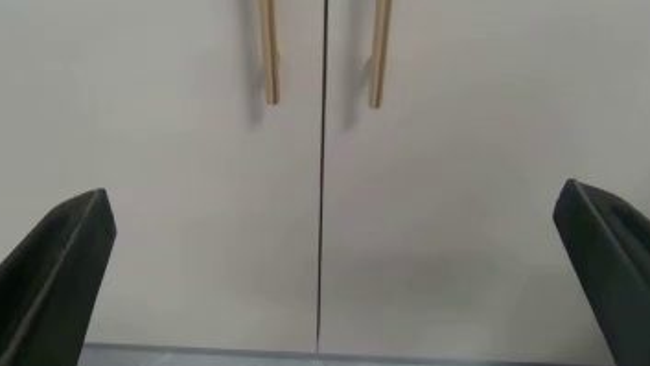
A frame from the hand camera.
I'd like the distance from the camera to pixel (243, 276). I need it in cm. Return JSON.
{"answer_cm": 66.9}
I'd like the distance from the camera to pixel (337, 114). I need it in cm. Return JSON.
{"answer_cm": 50.4}
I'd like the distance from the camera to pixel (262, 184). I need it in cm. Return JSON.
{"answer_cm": 56.4}
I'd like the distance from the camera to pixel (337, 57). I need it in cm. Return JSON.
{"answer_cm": 46.5}
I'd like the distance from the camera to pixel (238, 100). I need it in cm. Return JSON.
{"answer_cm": 49.2}
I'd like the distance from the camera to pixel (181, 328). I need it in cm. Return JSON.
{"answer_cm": 74.9}
